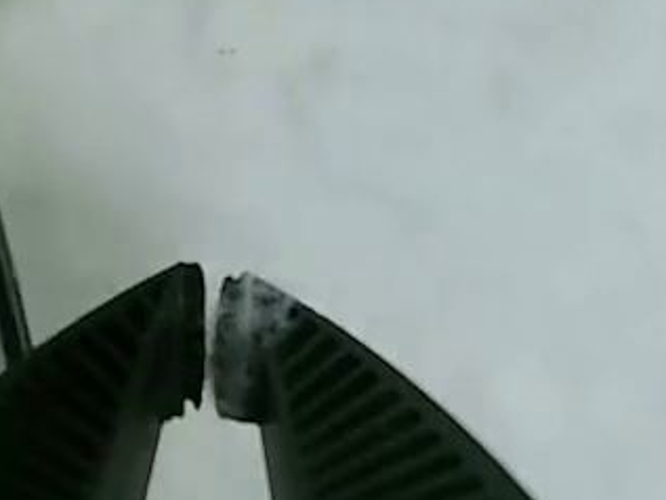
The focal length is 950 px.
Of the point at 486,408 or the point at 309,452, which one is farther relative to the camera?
the point at 486,408

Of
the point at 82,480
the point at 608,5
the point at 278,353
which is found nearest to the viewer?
the point at 82,480

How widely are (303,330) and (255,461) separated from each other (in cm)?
6.0

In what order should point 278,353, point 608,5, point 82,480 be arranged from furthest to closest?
point 608,5, point 278,353, point 82,480

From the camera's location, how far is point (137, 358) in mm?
113

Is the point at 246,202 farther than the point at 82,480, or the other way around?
the point at 246,202

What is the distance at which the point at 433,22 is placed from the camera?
17.2cm

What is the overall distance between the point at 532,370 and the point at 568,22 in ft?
0.20

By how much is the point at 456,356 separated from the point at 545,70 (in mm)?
53

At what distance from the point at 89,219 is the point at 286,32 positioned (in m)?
0.05

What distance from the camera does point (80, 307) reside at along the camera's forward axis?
0.17m

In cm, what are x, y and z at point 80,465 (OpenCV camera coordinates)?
(-2.5, 2.1, 9.5)

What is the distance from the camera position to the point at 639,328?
173 mm

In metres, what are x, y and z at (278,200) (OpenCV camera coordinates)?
(-0.010, -0.009, 0.173)

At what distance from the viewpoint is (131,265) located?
174 mm

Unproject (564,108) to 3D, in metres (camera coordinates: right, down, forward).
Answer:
(0.040, -0.025, 0.172)

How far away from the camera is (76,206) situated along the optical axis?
174 mm

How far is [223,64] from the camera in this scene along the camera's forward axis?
0.17 metres

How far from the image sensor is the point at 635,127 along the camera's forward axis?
17.1 cm

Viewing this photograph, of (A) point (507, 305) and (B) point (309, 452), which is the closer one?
(B) point (309, 452)

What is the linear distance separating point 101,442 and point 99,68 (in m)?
0.09

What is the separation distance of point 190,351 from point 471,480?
4.3 centimetres

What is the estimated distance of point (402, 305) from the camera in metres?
0.17
